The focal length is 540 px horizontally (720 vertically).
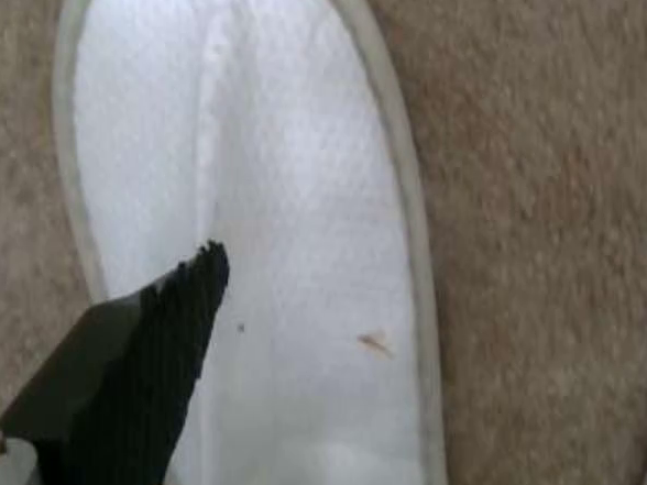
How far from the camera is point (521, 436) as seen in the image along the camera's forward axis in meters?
0.172

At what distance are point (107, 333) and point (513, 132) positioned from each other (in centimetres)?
11.8

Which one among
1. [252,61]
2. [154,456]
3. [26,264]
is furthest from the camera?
[26,264]

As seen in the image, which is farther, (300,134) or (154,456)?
(300,134)

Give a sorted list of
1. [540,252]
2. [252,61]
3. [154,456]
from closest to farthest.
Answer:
[154,456]
[252,61]
[540,252]

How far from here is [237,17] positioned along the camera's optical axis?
0.138m

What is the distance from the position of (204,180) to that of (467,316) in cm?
8.8

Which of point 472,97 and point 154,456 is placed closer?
point 154,456

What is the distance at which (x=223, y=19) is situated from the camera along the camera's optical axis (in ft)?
0.451

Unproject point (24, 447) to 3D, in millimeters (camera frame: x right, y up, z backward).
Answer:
(-38, -20, -73)

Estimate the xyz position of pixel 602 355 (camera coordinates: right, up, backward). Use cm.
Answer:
(9.0, -2.8, -16.1)

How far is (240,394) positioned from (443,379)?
7.2 cm

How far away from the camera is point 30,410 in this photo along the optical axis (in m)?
0.078

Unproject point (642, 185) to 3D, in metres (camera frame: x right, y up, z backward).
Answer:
(0.096, 0.013, -0.149)

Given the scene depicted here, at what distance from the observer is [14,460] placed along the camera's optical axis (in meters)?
0.072

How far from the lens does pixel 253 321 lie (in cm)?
14.0

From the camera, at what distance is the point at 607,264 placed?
0.509ft

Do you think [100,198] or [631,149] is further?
[100,198]

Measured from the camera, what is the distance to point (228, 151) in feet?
0.449

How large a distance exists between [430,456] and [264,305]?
0.070 m

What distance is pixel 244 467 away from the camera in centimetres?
14.3

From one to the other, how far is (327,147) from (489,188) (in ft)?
0.175
